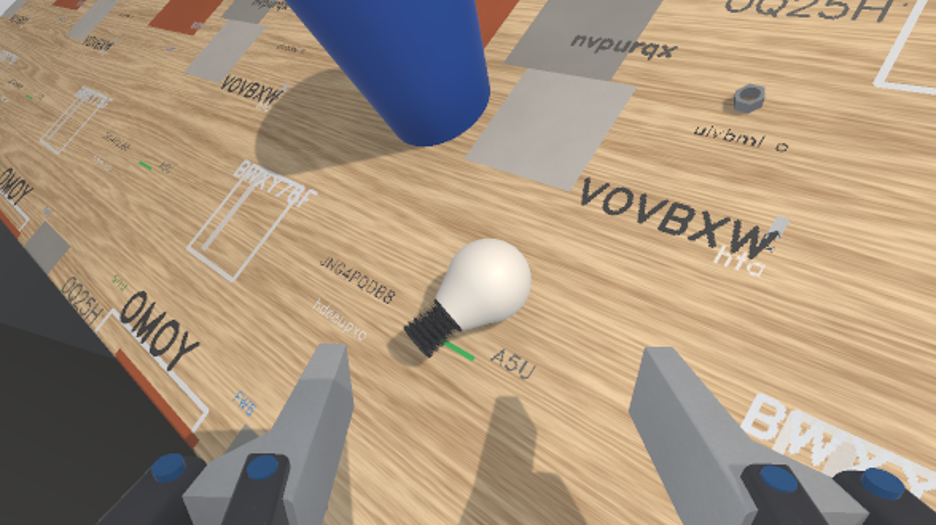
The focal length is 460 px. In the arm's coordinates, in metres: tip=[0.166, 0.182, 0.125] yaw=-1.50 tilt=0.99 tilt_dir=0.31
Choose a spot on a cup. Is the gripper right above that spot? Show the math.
Cup: at (387, 13)
Going straight down, the gripper lands at: (539, 428)
Error right in the image ≈ -0.032 m
Error up in the image ≈ 0.140 m
Image right, in the arm's axes = (cos(yaw), sin(yaw)) = (cos(-1.50), sin(-1.50)) = (0.071, -0.997)
Image up, in the arm's axes = (-sin(yaw), cos(yaw)) = (0.997, 0.071)
Move = error right × image right + error up × image up = -0.032 × (0.071, -0.997) + 0.140 × (0.997, 0.071) = (0.137, 0.042) m
Target = tip + move = (0.166, 0.182) + (0.137, 0.042) = (0.303, 0.224) m
Length of the move = √(0.137² + 0.042²) = 0.143 m
Lined up (within 0.02 m)? 0.143 ≥ 0.02, so no
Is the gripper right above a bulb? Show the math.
Bulb: at (473, 293)
Going straight down, the gripper lands at: (539, 428)
Error right in the image ≈ -0.015 m
Error up in the image ≈ 0.043 m
Image right, in the arm's axes = (cos(yaw), sin(yaw)) = (cos(-1.50), sin(-1.50)) = (0.071, -0.997)
Image up, in the arm's axes = (-sin(yaw), cos(yaw)) = (0.997, 0.071)
Move = error right × image right + error up × image up = -0.015 × (0.071, -0.997) + 0.043 × (0.997, 0.071) = (0.042, 0.018) m
Target = tip + move = (0.166, 0.182) + (0.042, 0.018) = (0.208, 0.200) m
Length of the move = √(0.042² + 0.018²) = 0.046 m
Lined up (within 0.02 m)? 0.046 ≥ 0.02, so no
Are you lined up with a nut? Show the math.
Nut: at (748, 93)
Going straight down, the gripper lands at: (539, 428)
Error right in the image ≈ 0.094 m
Error up in the image ≈ 0.129 m
Image right, in the arm's axes = (cos(yaw), sin(yaw)) = (cos(-1.50), sin(-1.50)) = (0.071, -0.997)
Image up, in the arm's axes = (-sin(yaw), cos(yaw)) = (0.997, 0.071)
Move = error right × image right + error up × image up = 0.094 × (0.071, -0.997) + 0.129 × (0.997, 0.071) = (0.135, -0.085) m
Target = tip + move = (0.166, 0.182) + (0.135, -0.085) = (0.301, 0.097) m
Length of the move = √(0.135² + (-0.085)²) = 0.160 m
Lined up (within 0.02 m)? 0.160 ≥ 0.02, so no
